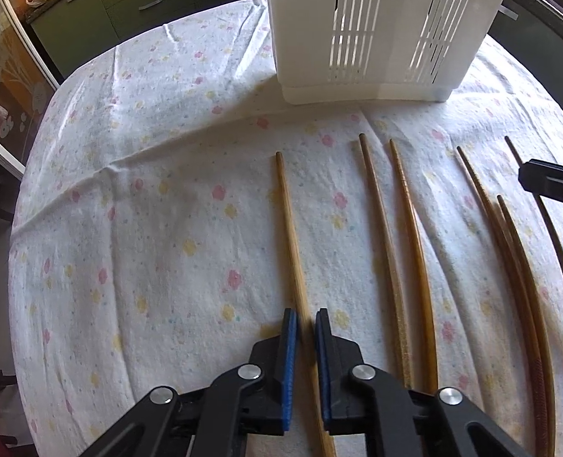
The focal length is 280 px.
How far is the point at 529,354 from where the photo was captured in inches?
4.09

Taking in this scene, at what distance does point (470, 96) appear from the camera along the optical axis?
0.18 meters

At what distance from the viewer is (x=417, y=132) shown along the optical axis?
0.545 feet

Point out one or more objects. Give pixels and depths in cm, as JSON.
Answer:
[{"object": "tall white slotted utensil holder", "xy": [380, 29], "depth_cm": 12.3}, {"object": "flowered tablecloth", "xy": [147, 225], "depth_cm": 15.3}]

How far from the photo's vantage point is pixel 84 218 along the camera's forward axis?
0.527ft

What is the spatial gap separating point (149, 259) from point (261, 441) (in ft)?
0.37

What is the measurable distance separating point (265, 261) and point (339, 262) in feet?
0.12

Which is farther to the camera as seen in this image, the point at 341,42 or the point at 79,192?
the point at 79,192

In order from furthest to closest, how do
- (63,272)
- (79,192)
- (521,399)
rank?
(79,192) > (63,272) > (521,399)

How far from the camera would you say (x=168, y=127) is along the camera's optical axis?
0.18 metres

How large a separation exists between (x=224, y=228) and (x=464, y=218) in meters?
0.14

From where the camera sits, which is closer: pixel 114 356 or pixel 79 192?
pixel 114 356

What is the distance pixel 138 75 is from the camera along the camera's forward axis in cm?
22.2

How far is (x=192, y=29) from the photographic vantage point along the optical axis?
9.91 inches

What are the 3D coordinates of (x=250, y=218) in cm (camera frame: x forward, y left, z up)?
(14.9, 1.6, 0.5)

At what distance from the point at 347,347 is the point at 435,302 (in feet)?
0.22

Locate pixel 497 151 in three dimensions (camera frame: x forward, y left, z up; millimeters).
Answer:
(161, -160, 63)

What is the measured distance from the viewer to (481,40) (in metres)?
0.12
